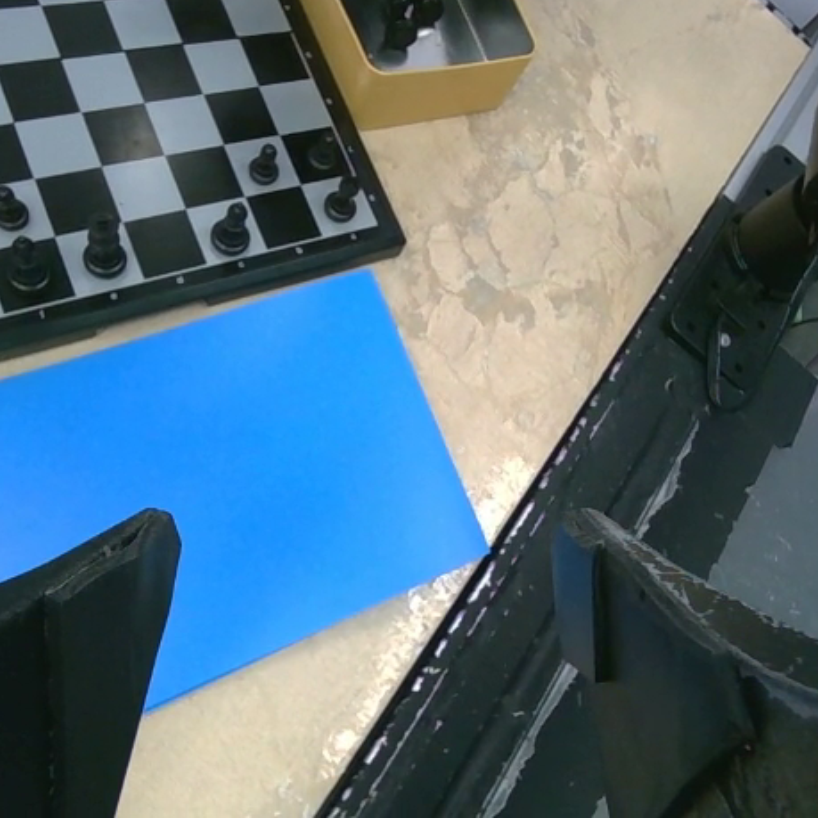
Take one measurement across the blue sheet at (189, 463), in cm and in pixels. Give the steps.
Physical size ≈ 15.8 cm
Edge pixels: (151, 338), (251, 661)
Apparent size = √((251 − 151)² + (661 − 338)²) = 338 px
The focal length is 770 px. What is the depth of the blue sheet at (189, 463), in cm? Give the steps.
Distance from the camera = focal length × physical size ÷ apparent size = 770 × 15.8 ÷ 338 = 36.0 cm
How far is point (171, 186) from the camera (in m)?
0.38
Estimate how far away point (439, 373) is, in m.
0.42
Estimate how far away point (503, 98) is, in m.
0.48
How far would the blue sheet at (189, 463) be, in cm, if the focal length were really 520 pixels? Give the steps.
Distance from the camera = focal length × physical size ÷ apparent size = 520 × 15.8 ÷ 338 = 24.3 cm
